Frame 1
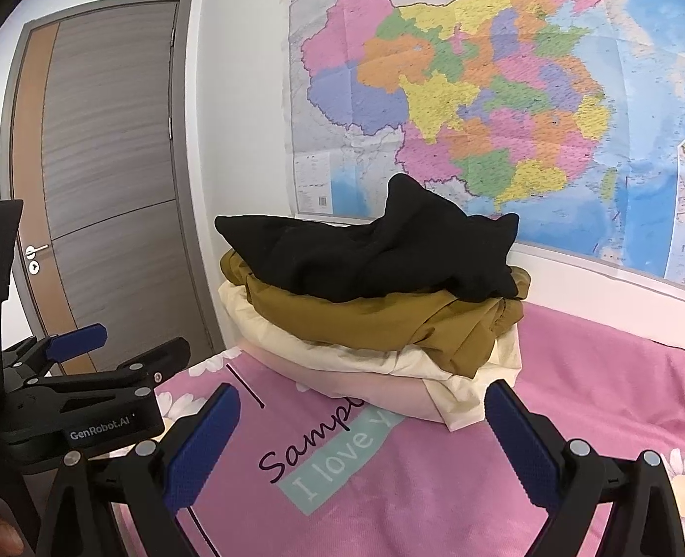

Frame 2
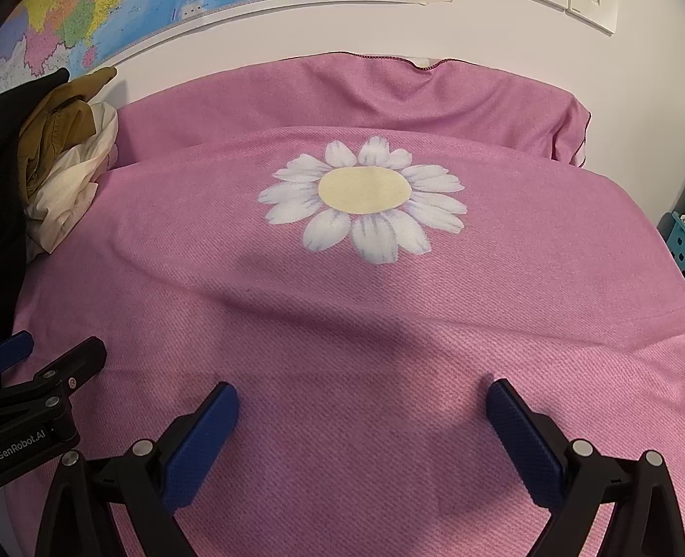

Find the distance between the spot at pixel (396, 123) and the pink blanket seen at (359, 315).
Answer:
About 25 cm
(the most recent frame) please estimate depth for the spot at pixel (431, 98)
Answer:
About 29 cm
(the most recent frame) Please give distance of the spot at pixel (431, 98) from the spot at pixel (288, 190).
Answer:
About 21 cm
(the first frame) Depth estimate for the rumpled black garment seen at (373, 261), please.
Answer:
About 29 cm
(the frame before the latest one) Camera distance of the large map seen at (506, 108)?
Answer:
About 33 cm
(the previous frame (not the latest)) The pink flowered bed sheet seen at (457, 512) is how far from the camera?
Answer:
About 20 cm
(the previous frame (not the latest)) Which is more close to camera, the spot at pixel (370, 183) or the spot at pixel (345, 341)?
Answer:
The spot at pixel (345, 341)
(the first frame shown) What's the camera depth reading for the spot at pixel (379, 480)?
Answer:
About 25 cm
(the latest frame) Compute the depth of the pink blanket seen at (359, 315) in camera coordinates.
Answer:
About 13 cm
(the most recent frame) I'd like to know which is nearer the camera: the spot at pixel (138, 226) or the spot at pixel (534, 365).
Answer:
The spot at pixel (534, 365)
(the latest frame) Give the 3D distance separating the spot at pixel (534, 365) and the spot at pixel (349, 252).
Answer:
About 11 cm
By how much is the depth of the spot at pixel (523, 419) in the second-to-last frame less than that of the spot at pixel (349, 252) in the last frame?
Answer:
9 cm
